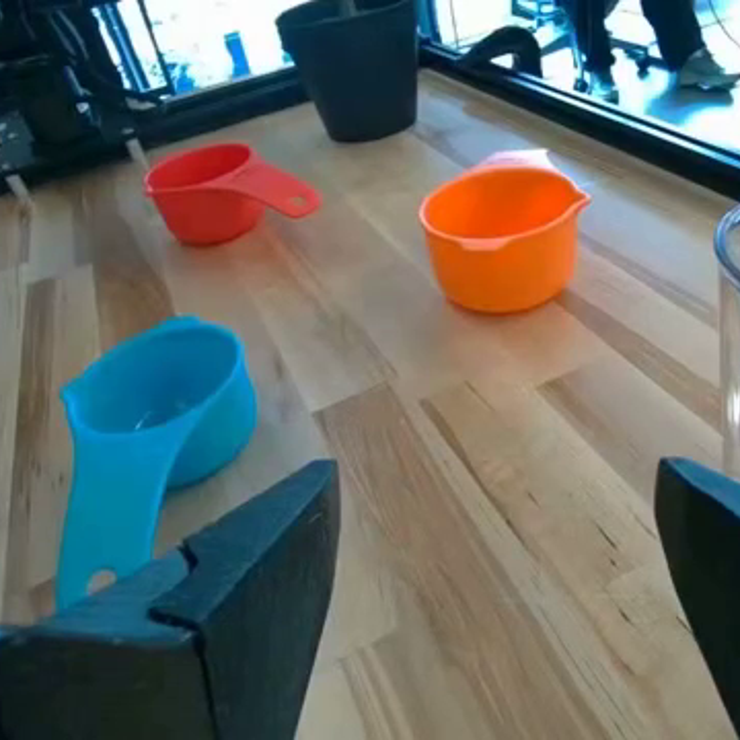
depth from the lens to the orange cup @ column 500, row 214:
0.37 m
